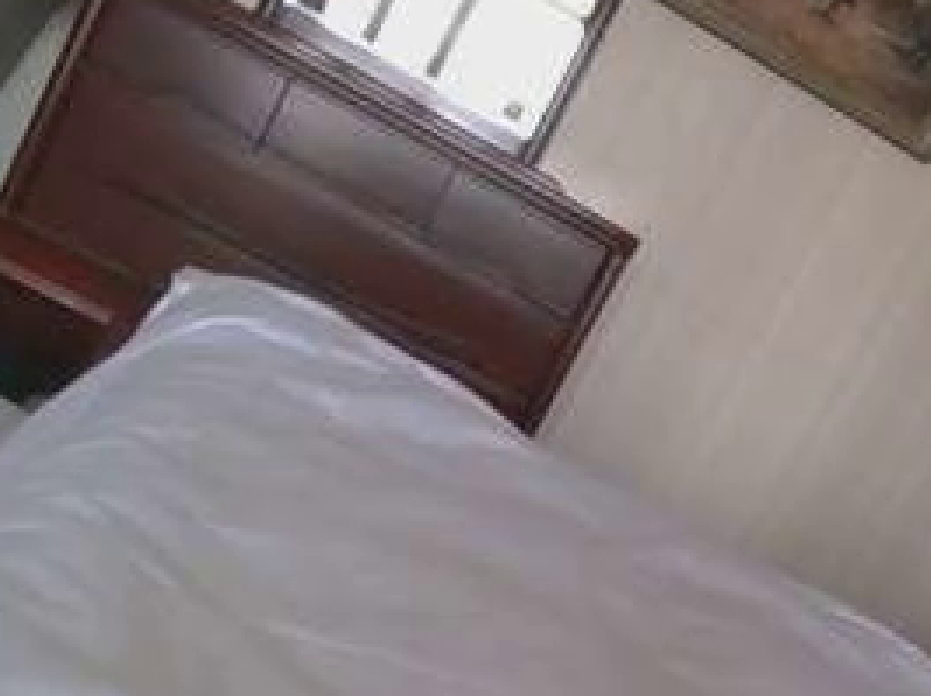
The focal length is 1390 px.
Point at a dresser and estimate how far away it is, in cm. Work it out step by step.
Location: (194, 141)
Edge pixels: (54, 74), (576, 350)
Size in the image = sqrt((576 - 54)^2 + (350 - 74)^2) = 590 px
Actual size ≈ 114.0 cm
Depth = focal length * actual size / size in the image = 1390 * 114.0 / 590 = 268.6 cm
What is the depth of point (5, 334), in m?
2.704
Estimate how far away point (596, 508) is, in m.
1.238
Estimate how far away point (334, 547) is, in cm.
76.1
